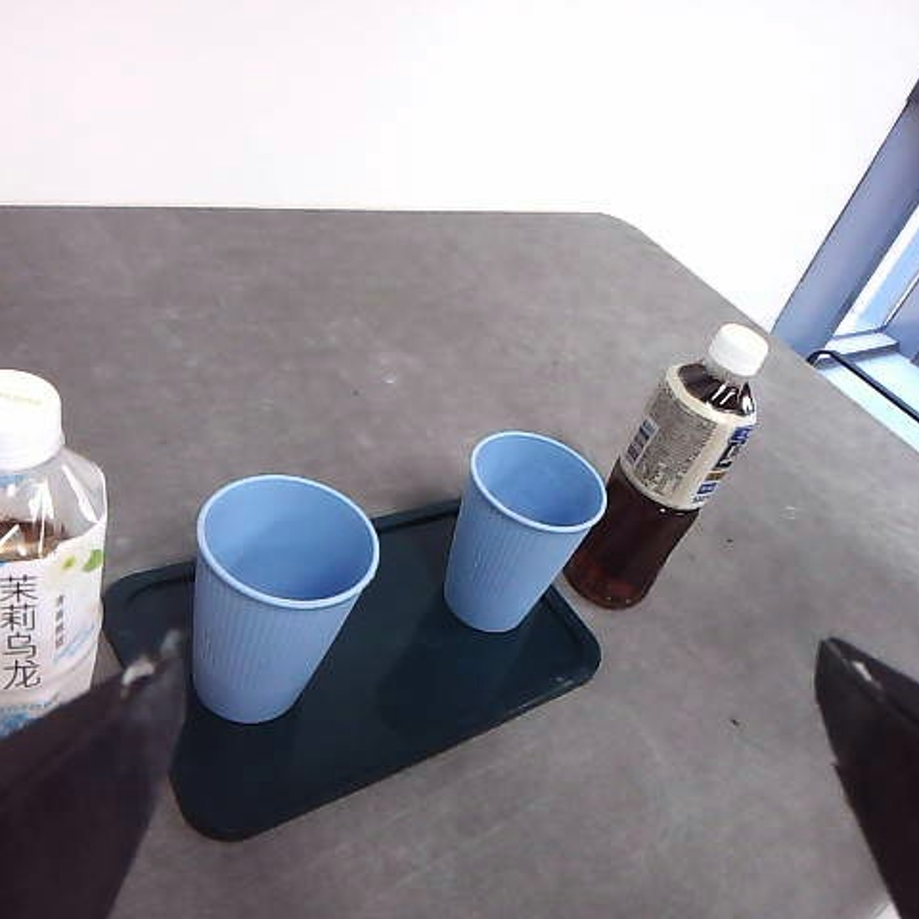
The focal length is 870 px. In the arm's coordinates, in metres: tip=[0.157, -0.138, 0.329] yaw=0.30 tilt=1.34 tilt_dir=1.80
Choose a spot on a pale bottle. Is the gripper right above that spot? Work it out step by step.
Pale bottle: at (0, 556)
Where the gripper would land: below the image
Offset right in the image ≈ -0.126 m
Offset up in the image ≈ 0.126 m
Image right, in the arm's axes = (cos(yaw), sin(yaw)) = (cos(0.30), sin(0.30)) = (0.955, 0.296)
Image up, in the arm's axes = (-sin(yaw), cos(yaw)) = (-0.296, 0.955)
Move = offset right × image right + offset up × image up = -0.126 × (0.955, 0.296) + 0.126 × (-0.296, 0.955) = (-0.158, 0.083) m
New position = tip + move = (0.157, -0.138) + (-0.158, 0.083) = (-0.001, -0.055) m
Distance to move = √((-0.158)² + 0.083²) = 0.178 m
Lined up (within 0.02 m)? 0.178 ≥ 0.02, so no
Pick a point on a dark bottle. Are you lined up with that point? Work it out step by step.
Dark bottle: at (671, 481)
Where the gripper would land: below the image
Offset right in the image ≈ 0.168 m
Offset up in the image ≈ 0.358 m
Image right, in the arm's axes = (cos(yaw), sin(yaw)) = (cos(0.30), sin(0.30)) = (0.955, 0.296)
Image up, in the arm's axes = (-sin(yaw), cos(yaw)) = (-0.296, 0.955)
Move = offset right × image right + offset up × image up = 0.168 × (0.955, 0.296) + 0.358 × (-0.296, 0.955) = (0.054, 0.392) m
New position = tip + move = (0.157, -0.138) + (0.054, 0.392) = (0.211, 0.254) m
Distance to move = √(0.054² + 0.392²) = 0.396 m
Lined up (within 0.02 m)? 0.396 ≥ 0.02, so no
